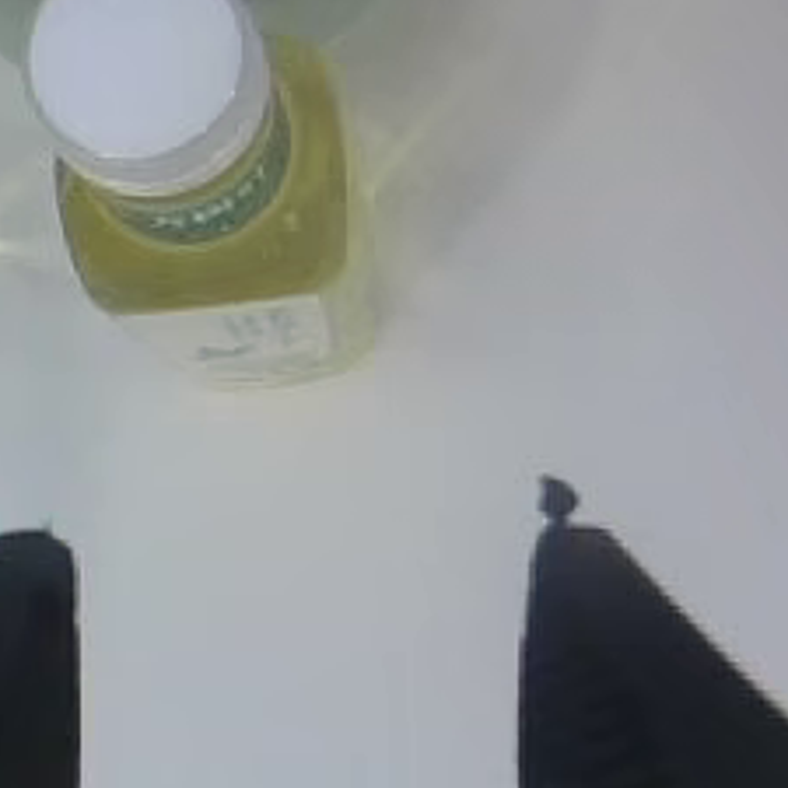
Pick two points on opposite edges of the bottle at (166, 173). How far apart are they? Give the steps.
Actual span ~ 6.0 cm
Opposite edges: (59, 199), (342, 133)
Apparent span = sqrt((342 - 59)**2 + (199 - 133)**2) = 291 px
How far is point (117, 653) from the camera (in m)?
0.465
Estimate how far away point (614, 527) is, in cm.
45.8
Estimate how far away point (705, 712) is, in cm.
9.1
